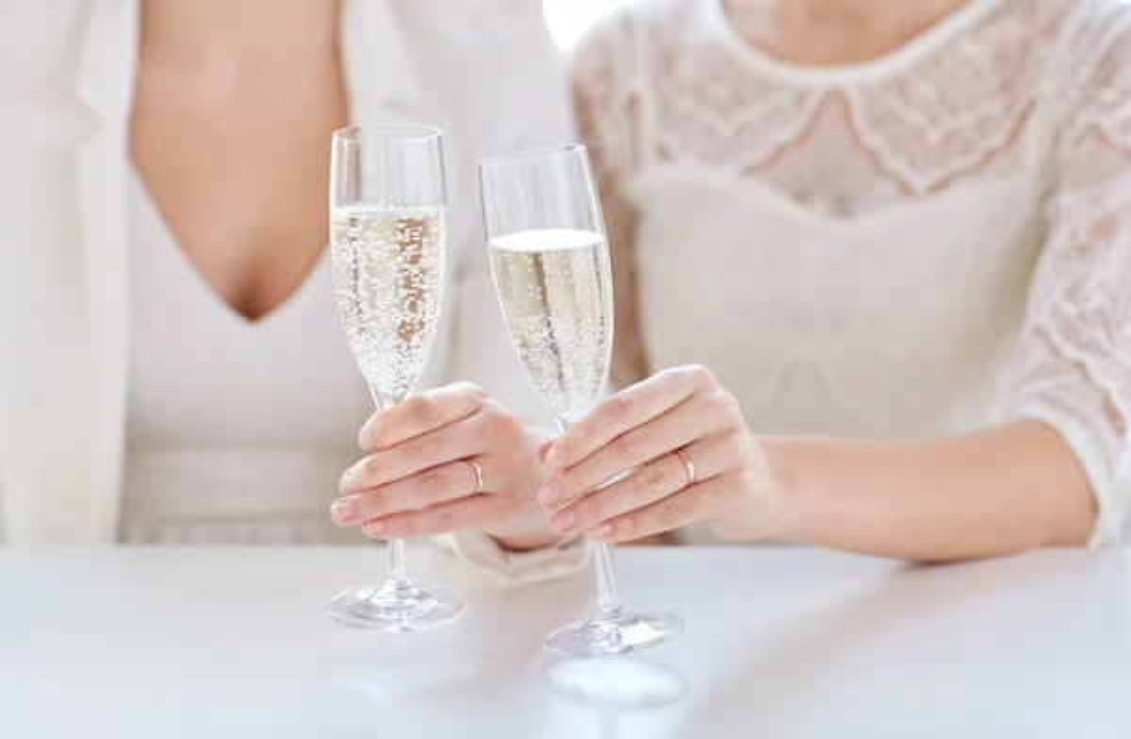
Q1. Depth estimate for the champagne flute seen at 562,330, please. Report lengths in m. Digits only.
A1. 0.962

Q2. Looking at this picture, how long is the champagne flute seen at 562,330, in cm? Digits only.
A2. 22.0

